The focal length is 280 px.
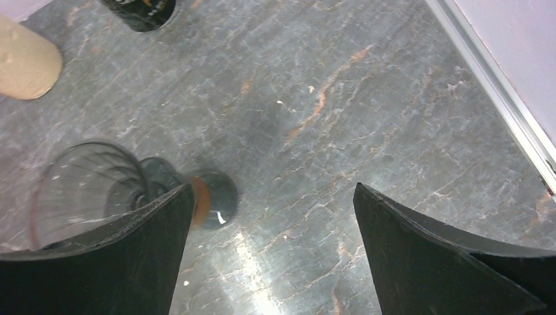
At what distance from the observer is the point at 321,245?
36.8 cm

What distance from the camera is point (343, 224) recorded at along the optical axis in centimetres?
36.5

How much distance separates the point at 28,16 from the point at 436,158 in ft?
2.395

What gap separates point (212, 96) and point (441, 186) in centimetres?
33.5

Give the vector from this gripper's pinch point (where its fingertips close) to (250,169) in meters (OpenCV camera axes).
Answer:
(-0.035, -0.001, 0.250)

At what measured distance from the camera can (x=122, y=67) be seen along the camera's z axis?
1.522ft

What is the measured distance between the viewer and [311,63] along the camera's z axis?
0.400 m

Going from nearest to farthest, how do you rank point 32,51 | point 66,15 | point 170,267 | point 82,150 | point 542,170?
1. point 170,267
2. point 82,150
3. point 542,170
4. point 32,51
5. point 66,15

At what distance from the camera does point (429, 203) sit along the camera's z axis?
1.141ft

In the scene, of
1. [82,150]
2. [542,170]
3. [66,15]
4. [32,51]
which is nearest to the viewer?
[82,150]

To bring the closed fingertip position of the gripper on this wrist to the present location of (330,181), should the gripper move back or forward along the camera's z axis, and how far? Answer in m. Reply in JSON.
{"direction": "forward", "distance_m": 0.226}

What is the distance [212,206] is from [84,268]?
343 millimetres

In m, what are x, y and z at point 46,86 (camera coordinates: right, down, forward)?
(-0.394, -0.122, 0.480)

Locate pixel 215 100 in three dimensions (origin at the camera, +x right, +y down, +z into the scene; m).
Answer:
(-0.092, -0.087, 0.423)

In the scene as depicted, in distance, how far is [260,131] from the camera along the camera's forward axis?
15.86 inches

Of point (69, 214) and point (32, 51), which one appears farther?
point (32, 51)

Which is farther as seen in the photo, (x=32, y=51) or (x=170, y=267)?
(x=32, y=51)

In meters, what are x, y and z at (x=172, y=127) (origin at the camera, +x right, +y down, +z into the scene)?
(-0.159, -0.046, 0.432)

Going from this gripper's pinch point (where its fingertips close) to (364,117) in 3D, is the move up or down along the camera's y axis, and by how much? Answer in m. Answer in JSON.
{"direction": "up", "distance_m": 0.071}

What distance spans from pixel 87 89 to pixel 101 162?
1.074ft

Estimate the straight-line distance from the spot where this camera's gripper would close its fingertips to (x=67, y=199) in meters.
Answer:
0.187

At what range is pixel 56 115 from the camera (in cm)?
48.0

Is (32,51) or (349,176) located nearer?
(349,176)

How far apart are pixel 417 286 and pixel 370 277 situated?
29.8cm

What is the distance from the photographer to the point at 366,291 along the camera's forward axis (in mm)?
350

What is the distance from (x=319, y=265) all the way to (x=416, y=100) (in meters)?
0.248

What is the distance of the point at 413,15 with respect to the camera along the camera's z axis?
1.243 feet
